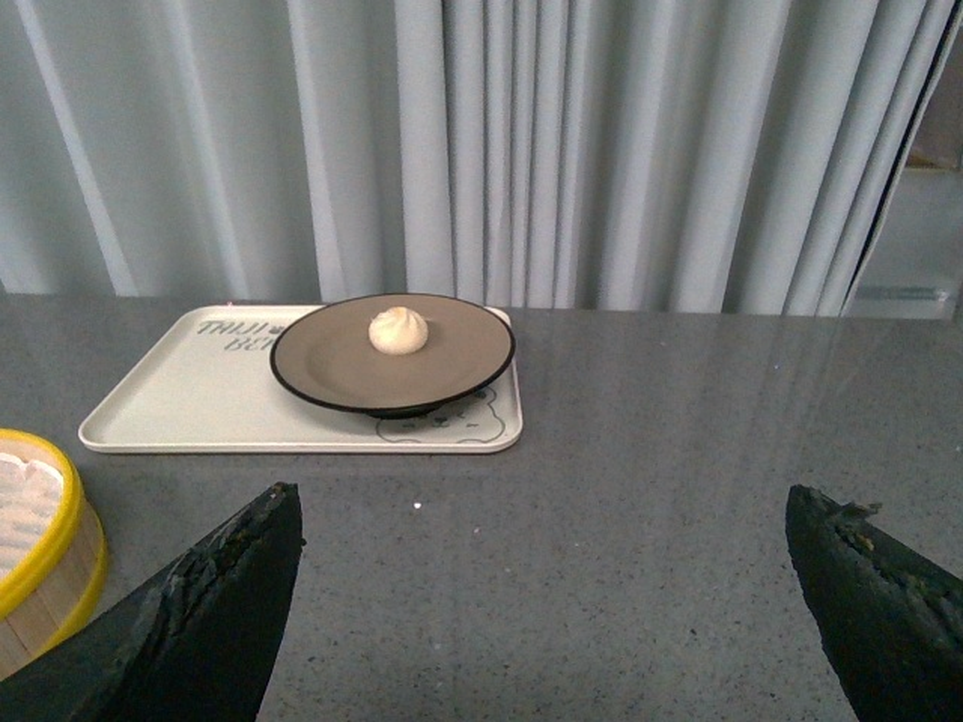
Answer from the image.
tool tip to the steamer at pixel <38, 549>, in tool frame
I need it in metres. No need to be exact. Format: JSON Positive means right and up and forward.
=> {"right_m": -0.25, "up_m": -0.18, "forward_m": 0.15}
